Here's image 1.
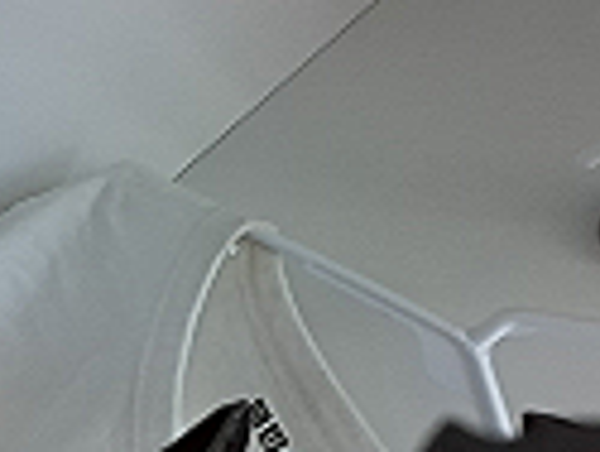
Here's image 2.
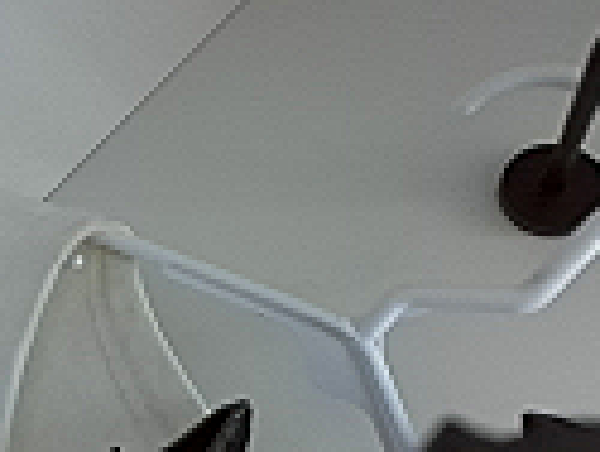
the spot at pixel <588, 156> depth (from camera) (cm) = 21.5
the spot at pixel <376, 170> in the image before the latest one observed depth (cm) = 31.9
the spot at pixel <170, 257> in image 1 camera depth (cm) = 24.8
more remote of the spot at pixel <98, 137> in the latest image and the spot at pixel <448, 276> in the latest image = spot at pixel <98, 137> in the latest image
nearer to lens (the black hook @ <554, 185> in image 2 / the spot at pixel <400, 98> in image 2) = black hook @ <554, 185> in image 2
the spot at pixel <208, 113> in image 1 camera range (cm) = 37.3
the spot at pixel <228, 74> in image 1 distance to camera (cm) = 36.2
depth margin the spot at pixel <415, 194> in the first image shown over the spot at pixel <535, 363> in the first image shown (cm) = 6.4
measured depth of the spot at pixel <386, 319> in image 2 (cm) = 21.6
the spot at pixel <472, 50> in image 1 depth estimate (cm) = 32.4
